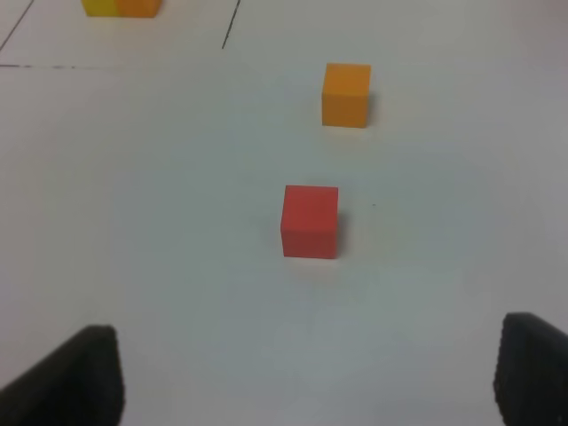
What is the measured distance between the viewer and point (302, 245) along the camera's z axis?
0.400m

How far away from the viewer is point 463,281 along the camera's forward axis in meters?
0.398

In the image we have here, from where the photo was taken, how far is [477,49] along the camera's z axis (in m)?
0.569

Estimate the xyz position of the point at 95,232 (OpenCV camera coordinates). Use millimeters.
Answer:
(-152, 15, 433)

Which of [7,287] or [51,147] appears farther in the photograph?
[51,147]

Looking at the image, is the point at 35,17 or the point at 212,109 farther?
the point at 35,17

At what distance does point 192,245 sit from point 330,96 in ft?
0.576

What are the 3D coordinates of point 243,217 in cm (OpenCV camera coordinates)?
(-3.4, 0.3, 43.9)

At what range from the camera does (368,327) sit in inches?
14.84

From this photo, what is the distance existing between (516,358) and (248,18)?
568mm

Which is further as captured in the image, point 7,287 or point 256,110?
point 256,110

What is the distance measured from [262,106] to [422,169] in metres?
0.164

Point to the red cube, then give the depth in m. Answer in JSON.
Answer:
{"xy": [310, 221], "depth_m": 0.387}

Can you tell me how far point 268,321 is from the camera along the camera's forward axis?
382 millimetres

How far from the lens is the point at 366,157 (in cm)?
47.7

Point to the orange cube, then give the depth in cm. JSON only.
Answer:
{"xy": [346, 94], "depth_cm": 46.7}

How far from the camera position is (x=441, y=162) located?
471mm

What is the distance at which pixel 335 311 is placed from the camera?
385 millimetres

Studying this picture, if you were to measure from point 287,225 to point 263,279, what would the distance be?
4.7 centimetres
